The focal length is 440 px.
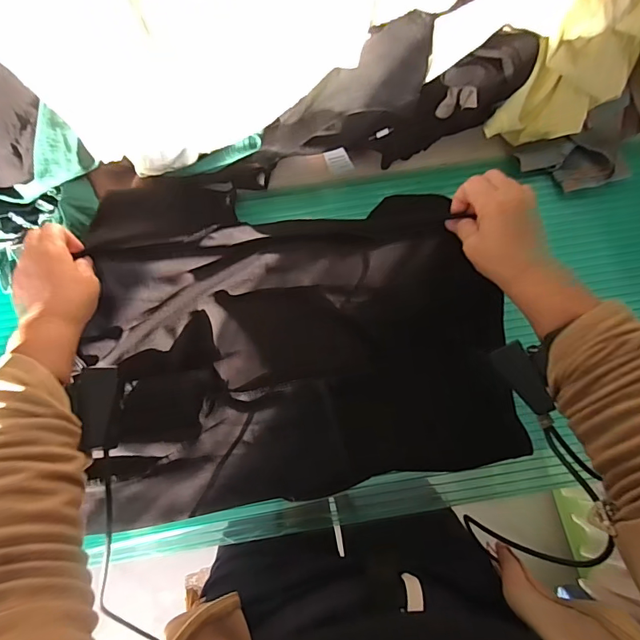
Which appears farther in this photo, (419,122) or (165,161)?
(419,122)

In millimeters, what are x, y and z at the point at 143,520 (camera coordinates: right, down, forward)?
(-188, 213, 434)

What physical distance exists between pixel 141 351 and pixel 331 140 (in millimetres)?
321

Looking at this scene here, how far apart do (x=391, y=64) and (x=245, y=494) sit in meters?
0.461

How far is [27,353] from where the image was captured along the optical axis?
0.348 metres

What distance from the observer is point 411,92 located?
0.473 m

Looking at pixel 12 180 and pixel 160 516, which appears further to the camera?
pixel 12 180

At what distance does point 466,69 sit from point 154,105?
0.309 m

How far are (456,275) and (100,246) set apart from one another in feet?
1.281

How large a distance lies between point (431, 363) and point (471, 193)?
179 mm

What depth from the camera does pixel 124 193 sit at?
50.4cm

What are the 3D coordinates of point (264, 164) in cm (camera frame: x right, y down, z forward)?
(-6.6, -17.5, 52.3)

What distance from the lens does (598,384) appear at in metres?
0.355

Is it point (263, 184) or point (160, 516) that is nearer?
point (160, 516)

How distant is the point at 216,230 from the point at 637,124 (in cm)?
55.7

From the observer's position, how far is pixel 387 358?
49.3 cm

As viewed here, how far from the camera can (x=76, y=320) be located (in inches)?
15.48

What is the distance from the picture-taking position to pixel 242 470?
448 mm

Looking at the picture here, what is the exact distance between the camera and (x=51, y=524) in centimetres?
29.4

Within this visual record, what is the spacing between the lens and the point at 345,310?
1.653ft

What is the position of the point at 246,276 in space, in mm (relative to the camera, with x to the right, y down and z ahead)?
(-88, -48, 514)
